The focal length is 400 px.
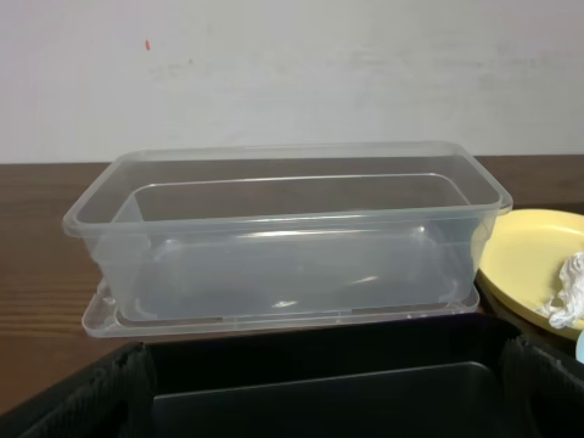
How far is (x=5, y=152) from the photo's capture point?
2.047 ft

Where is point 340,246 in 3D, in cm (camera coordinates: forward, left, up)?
(28.6, -3.5, -2.0)

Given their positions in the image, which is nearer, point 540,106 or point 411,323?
point 411,323

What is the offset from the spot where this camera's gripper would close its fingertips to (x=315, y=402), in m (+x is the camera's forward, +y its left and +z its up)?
(0.164, -0.009, -0.087)

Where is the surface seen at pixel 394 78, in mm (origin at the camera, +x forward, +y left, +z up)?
(536, -143, 194)

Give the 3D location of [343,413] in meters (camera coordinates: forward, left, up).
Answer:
(0.250, -0.033, -0.124)

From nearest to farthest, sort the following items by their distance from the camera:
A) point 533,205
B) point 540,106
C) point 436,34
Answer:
1. point 533,205
2. point 436,34
3. point 540,106

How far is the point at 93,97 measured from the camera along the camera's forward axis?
57.1 cm

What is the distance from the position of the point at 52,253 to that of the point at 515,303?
1.457 ft

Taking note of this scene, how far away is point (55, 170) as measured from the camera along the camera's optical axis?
609 mm

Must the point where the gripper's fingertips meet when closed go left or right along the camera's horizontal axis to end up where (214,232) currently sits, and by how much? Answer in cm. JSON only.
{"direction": "left", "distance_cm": 5.9}

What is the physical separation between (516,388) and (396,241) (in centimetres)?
20.1

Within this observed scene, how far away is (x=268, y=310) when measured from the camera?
319 millimetres

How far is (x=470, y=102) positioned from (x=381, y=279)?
37.3 centimetres

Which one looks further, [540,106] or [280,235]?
[540,106]

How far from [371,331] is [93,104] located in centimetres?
51.4

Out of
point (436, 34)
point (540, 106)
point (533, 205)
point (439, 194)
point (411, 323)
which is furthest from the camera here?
point (540, 106)

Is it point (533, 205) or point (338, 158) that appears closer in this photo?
point (338, 158)

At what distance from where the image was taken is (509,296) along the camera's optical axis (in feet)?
1.00

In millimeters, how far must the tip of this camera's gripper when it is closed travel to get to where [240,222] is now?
181

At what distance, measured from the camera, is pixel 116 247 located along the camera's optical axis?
282 millimetres

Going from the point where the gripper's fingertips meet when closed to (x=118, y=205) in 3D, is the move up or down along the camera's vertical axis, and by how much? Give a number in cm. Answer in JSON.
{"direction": "up", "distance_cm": 4.6}

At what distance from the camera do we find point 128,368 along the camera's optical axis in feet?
0.29

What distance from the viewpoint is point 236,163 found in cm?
38.3

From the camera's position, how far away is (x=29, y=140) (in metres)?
0.61

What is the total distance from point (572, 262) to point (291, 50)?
409 millimetres

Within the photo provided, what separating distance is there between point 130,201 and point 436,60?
0.42 meters
